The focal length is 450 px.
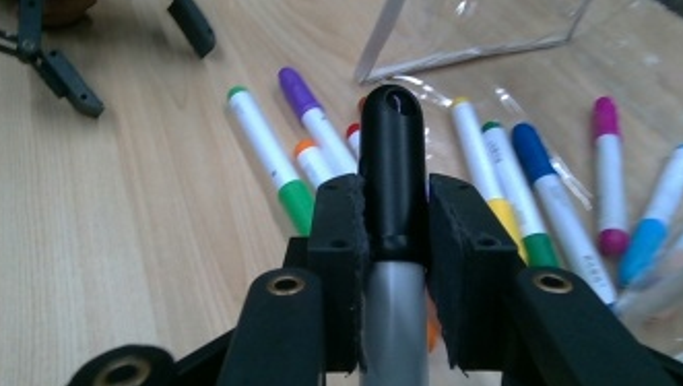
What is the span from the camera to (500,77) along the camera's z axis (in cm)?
33.9

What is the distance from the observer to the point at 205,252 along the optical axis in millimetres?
229

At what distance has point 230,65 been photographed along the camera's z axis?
32.1cm

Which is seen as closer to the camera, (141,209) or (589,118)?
(141,209)

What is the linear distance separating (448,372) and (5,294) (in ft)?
0.67

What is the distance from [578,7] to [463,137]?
186 mm

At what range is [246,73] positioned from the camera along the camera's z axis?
31.6cm

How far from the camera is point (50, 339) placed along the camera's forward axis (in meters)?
0.20

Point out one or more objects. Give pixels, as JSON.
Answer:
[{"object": "grey barrel", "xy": [395, 343]}]

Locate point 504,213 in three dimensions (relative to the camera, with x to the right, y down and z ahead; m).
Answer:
(0.088, 0.011, 0.239)

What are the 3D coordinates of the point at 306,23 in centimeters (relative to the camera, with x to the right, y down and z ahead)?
(-2.8, -13.7, 36.1)

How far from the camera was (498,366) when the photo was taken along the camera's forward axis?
0.07m

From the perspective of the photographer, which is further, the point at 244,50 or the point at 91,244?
the point at 244,50

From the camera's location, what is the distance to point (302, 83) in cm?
29.2

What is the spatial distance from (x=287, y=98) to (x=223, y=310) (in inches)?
5.59

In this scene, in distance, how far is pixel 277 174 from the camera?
9.74 inches

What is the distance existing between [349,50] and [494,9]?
155mm

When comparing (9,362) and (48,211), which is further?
(48,211)
